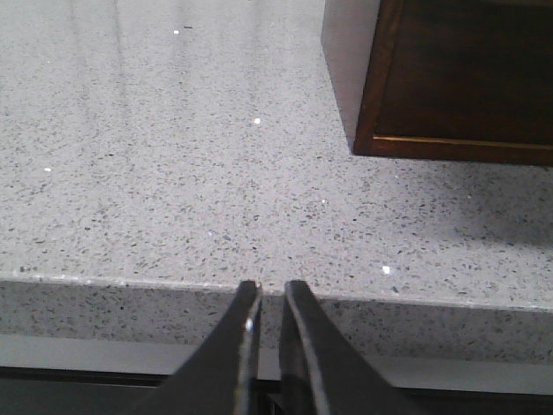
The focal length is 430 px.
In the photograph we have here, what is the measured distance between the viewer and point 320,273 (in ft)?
0.674

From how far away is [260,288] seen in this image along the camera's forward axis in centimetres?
10.6

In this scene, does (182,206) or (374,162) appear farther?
(374,162)

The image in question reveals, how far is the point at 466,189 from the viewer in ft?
0.866

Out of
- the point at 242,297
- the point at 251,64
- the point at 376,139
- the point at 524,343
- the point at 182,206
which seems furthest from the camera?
the point at 251,64

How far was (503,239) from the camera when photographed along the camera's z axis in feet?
0.755

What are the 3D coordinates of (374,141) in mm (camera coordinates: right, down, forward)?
(63, -43, 282)

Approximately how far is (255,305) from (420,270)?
13.4 centimetres

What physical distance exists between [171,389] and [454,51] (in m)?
0.242

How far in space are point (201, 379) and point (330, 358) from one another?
0.074ft

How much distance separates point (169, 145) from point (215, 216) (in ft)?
0.264

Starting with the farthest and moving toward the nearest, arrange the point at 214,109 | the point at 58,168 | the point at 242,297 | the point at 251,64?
the point at 251,64, the point at 214,109, the point at 58,168, the point at 242,297

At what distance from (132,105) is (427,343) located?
0.259m

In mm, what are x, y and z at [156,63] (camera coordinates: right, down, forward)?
(-112, -135, 404)

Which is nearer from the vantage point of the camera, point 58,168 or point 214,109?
point 58,168

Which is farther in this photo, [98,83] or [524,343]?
[98,83]

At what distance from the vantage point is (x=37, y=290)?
195mm

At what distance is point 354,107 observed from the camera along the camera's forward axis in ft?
0.939

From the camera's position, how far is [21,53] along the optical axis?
1.324ft

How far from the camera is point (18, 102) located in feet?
1.059

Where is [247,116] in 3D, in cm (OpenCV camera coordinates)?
(-2.2, -6.9, 32.6)

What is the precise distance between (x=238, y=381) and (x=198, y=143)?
236 mm

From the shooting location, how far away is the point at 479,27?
23.6cm
